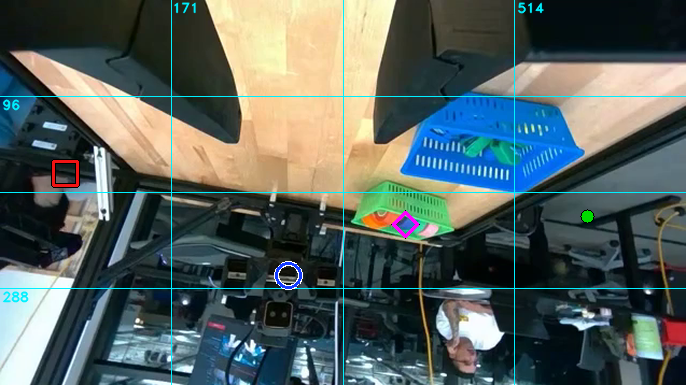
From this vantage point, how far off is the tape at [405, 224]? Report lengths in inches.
24
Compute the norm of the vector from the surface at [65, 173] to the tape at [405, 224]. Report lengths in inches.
28
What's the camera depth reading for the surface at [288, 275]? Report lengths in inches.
22
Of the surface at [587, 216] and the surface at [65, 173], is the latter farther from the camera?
no
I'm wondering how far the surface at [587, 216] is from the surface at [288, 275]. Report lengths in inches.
115
